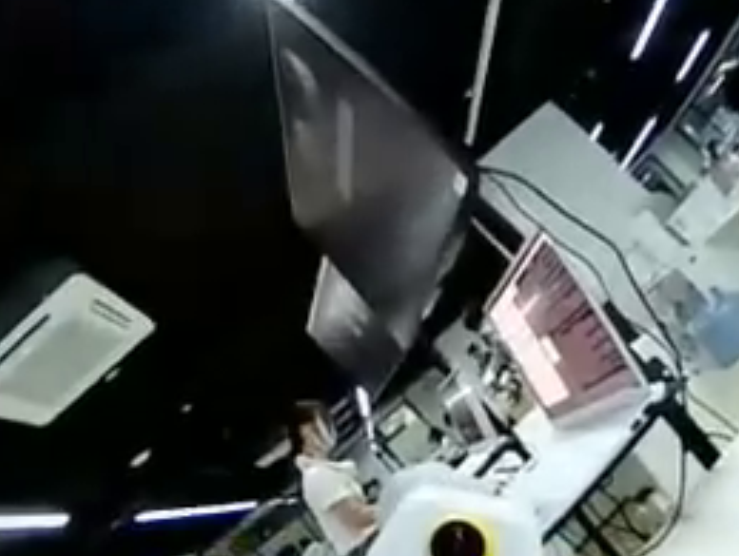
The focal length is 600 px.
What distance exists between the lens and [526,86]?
14.868 ft

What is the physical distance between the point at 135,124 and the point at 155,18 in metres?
0.455

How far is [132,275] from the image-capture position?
2.786 meters

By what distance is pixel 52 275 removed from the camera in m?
2.362

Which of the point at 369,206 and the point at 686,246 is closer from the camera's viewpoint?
the point at 369,206

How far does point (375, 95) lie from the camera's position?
0.614 metres

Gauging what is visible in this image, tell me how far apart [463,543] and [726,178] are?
3925mm

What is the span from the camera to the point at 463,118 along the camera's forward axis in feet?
14.109

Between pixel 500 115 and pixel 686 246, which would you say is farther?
pixel 500 115

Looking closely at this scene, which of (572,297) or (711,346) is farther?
(711,346)

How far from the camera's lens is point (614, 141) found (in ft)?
16.899

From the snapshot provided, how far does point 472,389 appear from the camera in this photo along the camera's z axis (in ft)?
5.435

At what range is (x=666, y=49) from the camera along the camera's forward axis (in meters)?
4.933

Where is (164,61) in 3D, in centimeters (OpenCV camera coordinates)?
(-74.3, -81.6, 203.2)

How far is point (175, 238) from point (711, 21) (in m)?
5.161

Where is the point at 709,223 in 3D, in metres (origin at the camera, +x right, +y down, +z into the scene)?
(2.127, -0.371, 3.327)

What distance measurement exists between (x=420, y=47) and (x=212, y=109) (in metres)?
1.456

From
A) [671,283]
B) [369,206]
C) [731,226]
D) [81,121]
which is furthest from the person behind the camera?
[671,283]

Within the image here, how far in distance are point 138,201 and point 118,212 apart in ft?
0.331

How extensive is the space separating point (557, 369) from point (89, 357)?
2.699m

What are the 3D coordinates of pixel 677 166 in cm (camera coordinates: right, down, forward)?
(281.1, -104.9, 491.0)

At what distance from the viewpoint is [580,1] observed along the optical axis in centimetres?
403.6

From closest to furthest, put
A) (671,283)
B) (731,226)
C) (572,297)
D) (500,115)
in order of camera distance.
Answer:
(572,297), (731,226), (671,283), (500,115)
